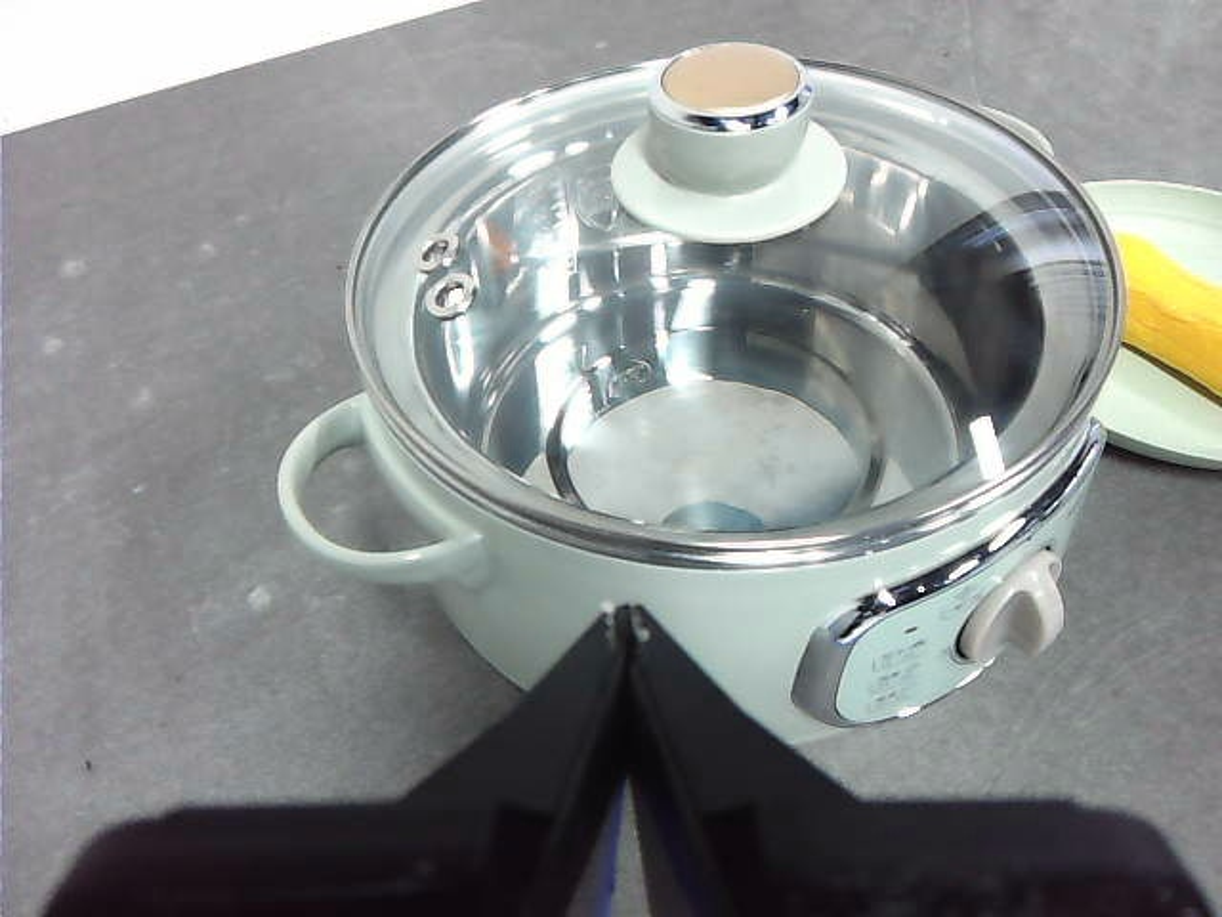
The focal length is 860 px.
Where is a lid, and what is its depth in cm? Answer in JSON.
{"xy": [783, 339], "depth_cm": 37.2}
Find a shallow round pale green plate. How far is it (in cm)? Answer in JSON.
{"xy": [1159, 419], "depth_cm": 40.1}
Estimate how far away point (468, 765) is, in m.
0.085
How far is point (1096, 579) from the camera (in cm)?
35.4
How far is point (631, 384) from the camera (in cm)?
39.1
